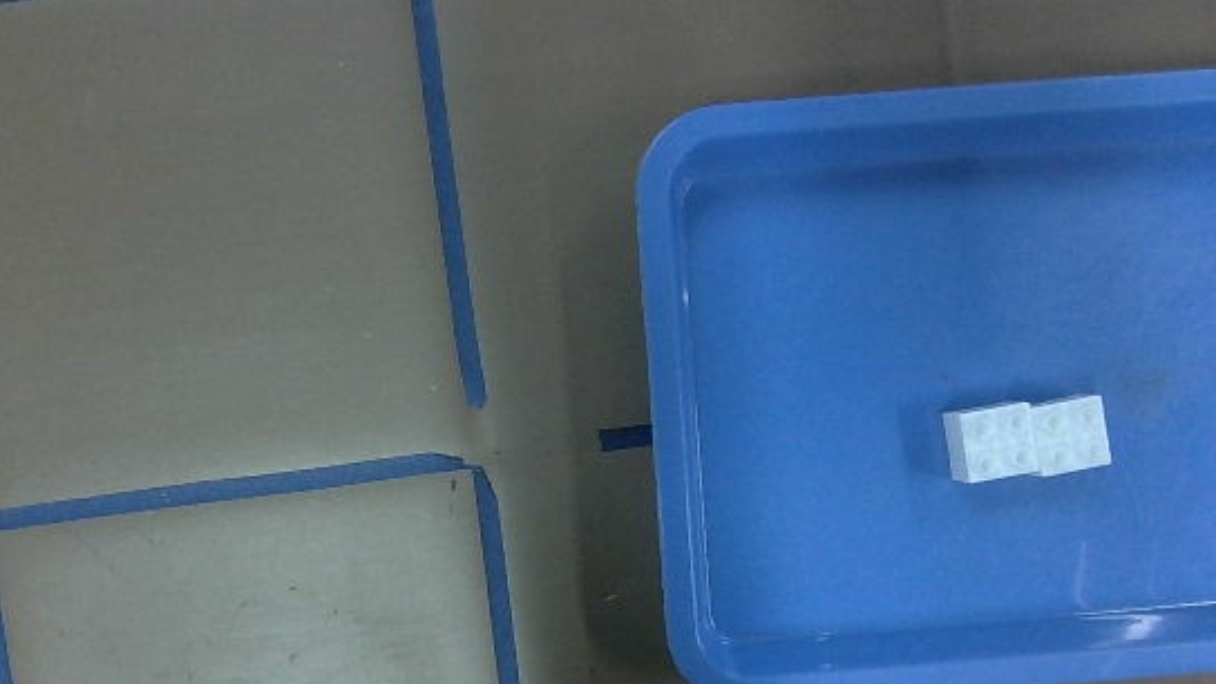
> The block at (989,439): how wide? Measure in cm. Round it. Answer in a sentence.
The physical width of the block at (989,439) comes out to 4 cm.
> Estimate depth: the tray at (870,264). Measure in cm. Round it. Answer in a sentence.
Looking through the camera, the tray at (870,264) is about 48 cm away.
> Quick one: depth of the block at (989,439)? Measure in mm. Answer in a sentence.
The block at (989,439) lies at roughly 466 mm from the camera.
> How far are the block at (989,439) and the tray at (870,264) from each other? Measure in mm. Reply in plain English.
Straight-line distance, the block at (989,439) to the tray at (870,264): 96 mm.
